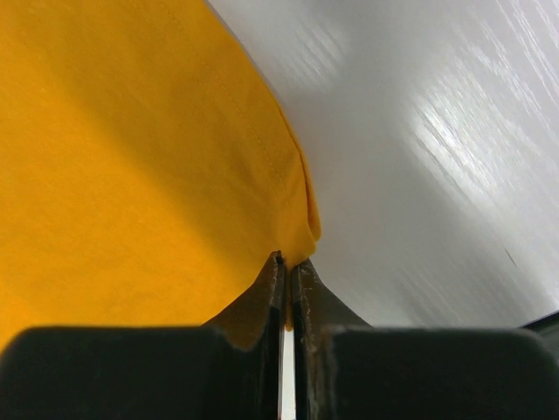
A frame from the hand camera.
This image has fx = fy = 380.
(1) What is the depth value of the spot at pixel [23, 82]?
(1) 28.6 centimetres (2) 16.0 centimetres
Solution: 2
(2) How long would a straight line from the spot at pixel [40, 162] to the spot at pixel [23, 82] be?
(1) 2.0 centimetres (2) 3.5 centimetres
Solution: 2
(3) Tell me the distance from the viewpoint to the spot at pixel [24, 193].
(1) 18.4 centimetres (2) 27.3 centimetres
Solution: 1
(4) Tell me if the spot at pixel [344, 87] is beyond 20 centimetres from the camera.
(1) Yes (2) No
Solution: 2
